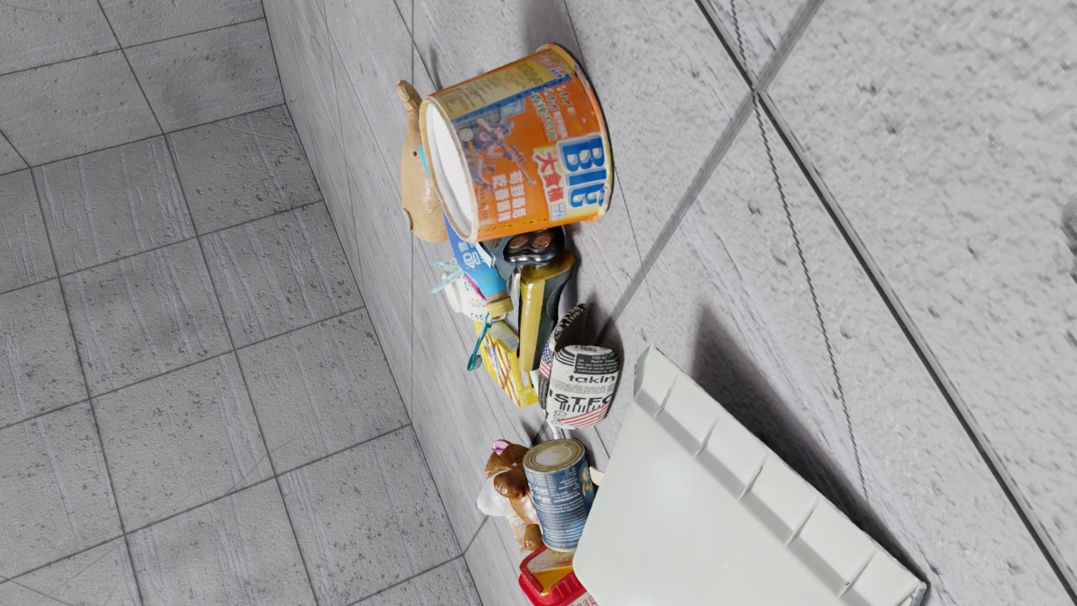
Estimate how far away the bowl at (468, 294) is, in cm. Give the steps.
Edge pixels: (454, 279), (481, 321)
Real span parallel to the image plane ≈ 6.7 cm
Span in pixels = sqrt((481 - 454)^2 + (321 - 279)^2) = 50 px
Focal length ≈ 770 px
Distance = focal length * real span / span in pixels = 770 * 6.7 / 50 = 103.2 cm
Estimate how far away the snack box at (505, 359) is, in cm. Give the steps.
Edge pixels: (493, 322), (521, 408)
Real span parallel to the image plane ≈ 12.4 cm
Span in pixels = sqrt((521 - 493)^2 + (408 - 322)^2) = 90 px
Distance = focal length * real span / span in pixels = 770 * 12.4 / 90 = 106.1 cm
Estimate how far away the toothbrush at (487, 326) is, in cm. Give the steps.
Edge pixels: (469, 278), (468, 371)
Real span parallel to the image plane ≈ 12.0 cm
Span in pixels = sqrt((469 - 468)^2 + (371 - 278)^2) = 93 px
Distance = focal length * real span / span in pixels = 770 * 12.0 / 93 = 99.4 cm
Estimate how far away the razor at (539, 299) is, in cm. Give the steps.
Edge pixels: (518, 234), (537, 369)
Real span parallel to the image plane ≈ 13.1 cm
Span in pixels = sqrt((537 - 518)^2 + (369 - 234)^2) = 136 px
Distance = focal length * real span / span in pixels = 770 * 13.1 / 136 = 74.2 cm
